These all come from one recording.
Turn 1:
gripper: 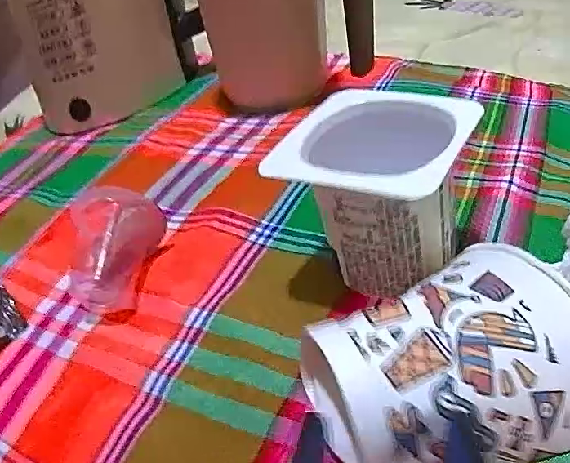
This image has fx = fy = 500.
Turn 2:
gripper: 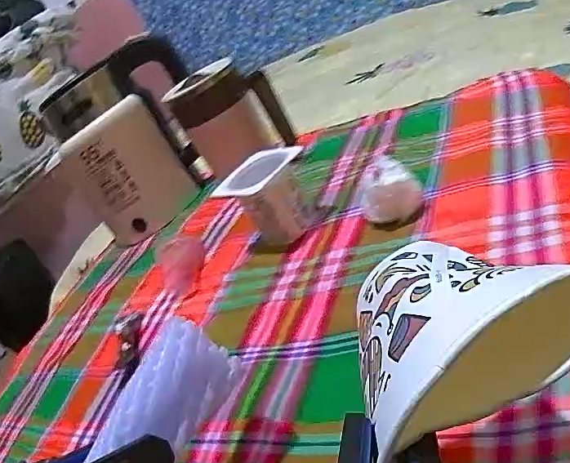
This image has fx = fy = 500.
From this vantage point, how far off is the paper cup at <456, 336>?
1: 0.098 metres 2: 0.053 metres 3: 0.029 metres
1
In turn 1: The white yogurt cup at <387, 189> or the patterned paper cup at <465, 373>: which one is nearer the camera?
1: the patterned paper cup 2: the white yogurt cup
1
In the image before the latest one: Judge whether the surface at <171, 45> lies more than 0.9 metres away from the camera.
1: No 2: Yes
1
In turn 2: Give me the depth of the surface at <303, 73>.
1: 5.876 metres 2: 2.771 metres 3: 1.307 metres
3
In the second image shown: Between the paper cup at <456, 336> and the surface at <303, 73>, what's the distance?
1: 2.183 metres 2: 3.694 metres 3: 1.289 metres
3
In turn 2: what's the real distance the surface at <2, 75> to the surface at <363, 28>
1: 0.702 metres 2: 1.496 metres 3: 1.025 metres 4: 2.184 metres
3
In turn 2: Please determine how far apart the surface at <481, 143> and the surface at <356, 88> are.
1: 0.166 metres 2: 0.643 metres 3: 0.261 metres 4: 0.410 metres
2
